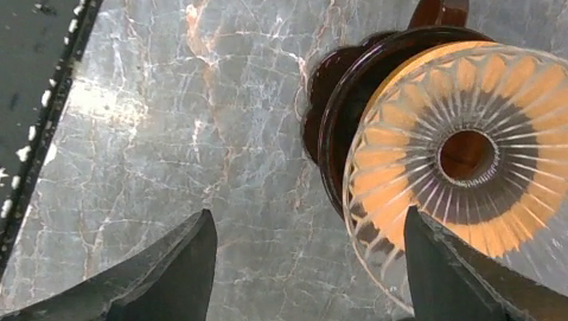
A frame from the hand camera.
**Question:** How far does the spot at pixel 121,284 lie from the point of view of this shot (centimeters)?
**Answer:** Around 9.2cm.

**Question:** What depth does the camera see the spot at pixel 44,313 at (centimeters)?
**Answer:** 7.9cm.

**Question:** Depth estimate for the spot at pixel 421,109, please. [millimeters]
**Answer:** The spot at pixel 421,109 sits about 213mm away.

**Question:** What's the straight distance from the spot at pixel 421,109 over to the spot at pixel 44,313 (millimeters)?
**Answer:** About 170mm apart.

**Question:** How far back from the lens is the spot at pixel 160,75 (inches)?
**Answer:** Maybe 11.2in.

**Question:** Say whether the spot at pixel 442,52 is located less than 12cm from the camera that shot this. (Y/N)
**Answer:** N

